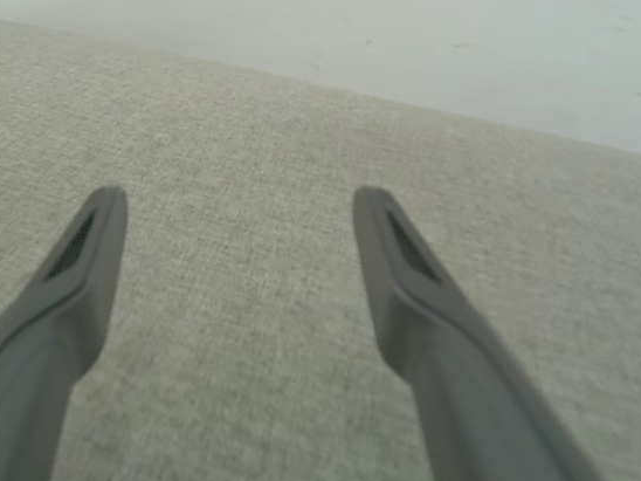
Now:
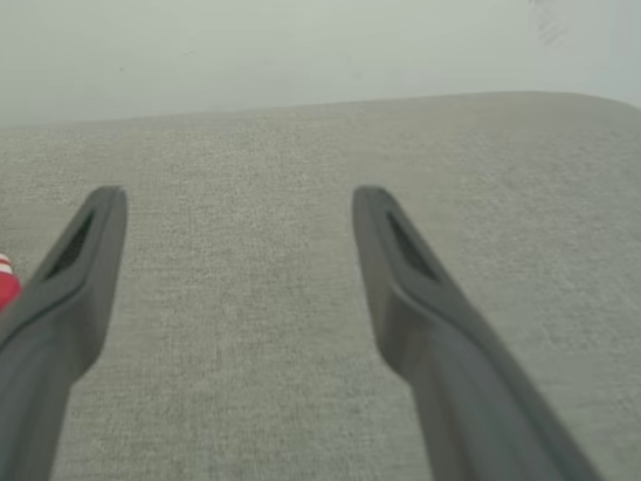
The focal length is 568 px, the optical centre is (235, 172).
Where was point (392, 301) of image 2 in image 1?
on the gripper
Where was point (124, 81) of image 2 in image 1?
[373, 56]
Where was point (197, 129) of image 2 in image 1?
[537, 144]
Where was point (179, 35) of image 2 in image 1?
[468, 16]
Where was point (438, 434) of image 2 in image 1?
on the gripper
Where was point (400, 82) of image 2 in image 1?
out of view
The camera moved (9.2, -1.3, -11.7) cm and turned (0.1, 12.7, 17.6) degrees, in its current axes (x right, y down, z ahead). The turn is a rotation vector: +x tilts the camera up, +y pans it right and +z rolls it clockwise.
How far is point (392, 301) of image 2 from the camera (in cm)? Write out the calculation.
Same point in image 1: it moves with the camera, so can't triangulate
Depth by eye ≈ 8.3 cm
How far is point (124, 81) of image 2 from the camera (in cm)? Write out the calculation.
Same point in image 1: (373, 56)
Lens distortion: small
Corrected for the turn = (373, 56) rotated by (-0.1, -12.7, -17.6) degrees = (206, 43)
Parallax in x = 206 - 124 = 82 px
Pixels from centre = 206 - 235 = -29 px
Depth = (focal length × move right - pixels from centre × move ahead) / parallax = (568 × 9.2 - (-29) × (-11.7)) / 82 = (5225.6 - 339.3) / 82 = 4886.3 / 82 = 59.6 cm
